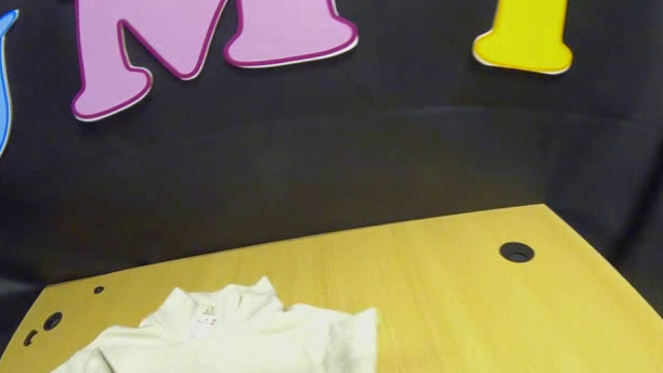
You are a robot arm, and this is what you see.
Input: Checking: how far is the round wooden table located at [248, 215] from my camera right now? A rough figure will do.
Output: Not visible.
Input: is the surface at [424, 247] further away than 0.81 m from cam
Return a boolean.
Output: False
Input: What's farther from the viewpoint: the surface at [268, 372] or the surface at [278, 140]?
Output: The surface at [278, 140].
